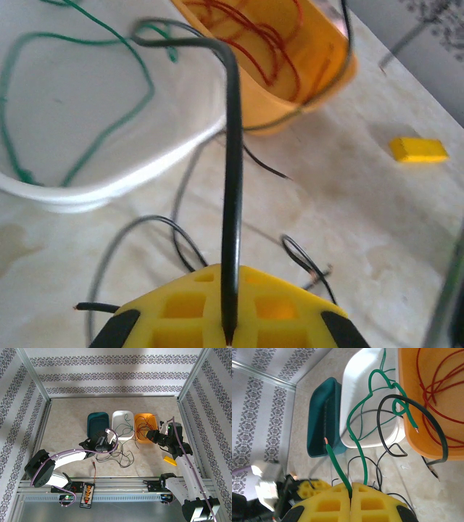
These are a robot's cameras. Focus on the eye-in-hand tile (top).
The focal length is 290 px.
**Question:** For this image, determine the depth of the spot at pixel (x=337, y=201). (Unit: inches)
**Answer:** around 11.4in

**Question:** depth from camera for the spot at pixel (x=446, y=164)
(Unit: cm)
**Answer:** around 40.2cm

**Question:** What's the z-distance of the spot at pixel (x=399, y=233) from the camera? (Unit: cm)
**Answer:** around 30.6cm

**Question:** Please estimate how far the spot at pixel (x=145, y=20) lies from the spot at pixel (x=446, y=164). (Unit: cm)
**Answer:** around 43.1cm

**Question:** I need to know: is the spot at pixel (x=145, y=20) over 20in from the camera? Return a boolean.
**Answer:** false

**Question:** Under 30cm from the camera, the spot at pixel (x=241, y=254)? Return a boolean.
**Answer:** true

